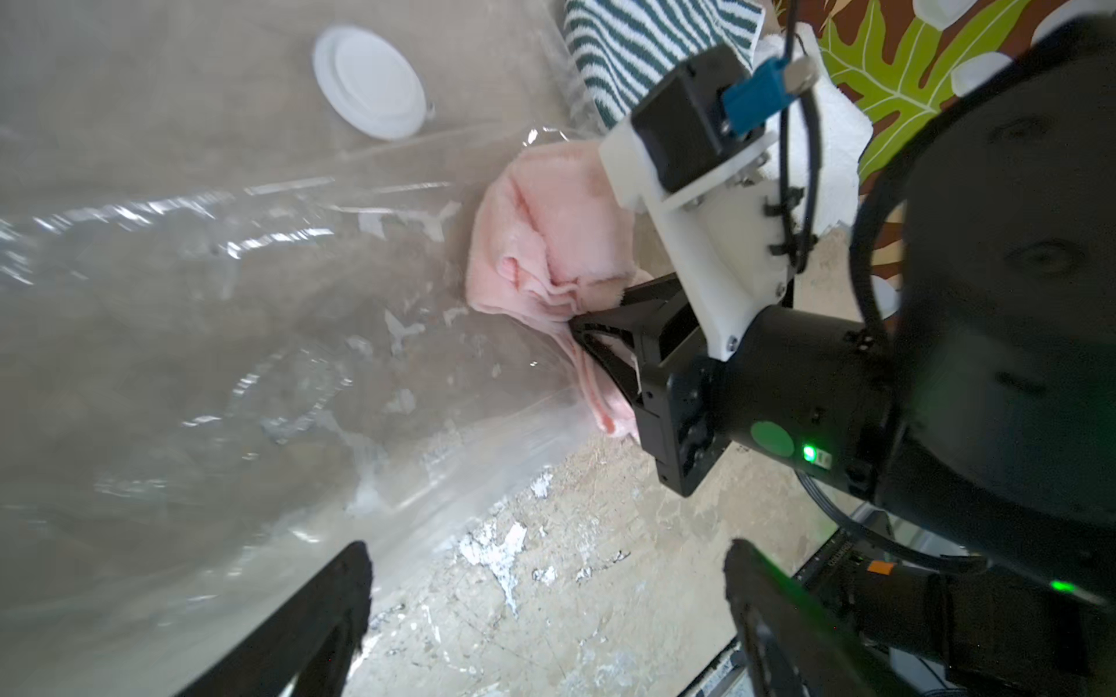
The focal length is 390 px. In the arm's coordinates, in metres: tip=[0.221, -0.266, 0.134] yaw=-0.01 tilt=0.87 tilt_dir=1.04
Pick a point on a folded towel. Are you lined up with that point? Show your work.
Folded towel: at (543, 240)
Spot straight below the gripper: (429, 505)
Gap right in the image: about 0.037 m
Gap up in the image: about 0.126 m
Image right, in the arm's axes = (cos(yaw), sin(yaw)) = (cos(-0.01), sin(-0.01)) = (1.000, -0.010)
Image up, in the arm's axes = (-sin(yaw), cos(yaw)) = (0.010, 1.000)
Move = gap right * image right + gap up * image up = 0.037 * (1.000, -0.010) + 0.126 * (0.010, 1.000) = (0.038, 0.126) m
New position = tip + move = (0.221, -0.266) + (0.038, 0.126) = (0.259, -0.140) m
Distance to move = sqrt(0.038^2 + 0.126^2) = 0.132 m
Lined up (within 0.02 m)? 0.132 >= 0.02, so no
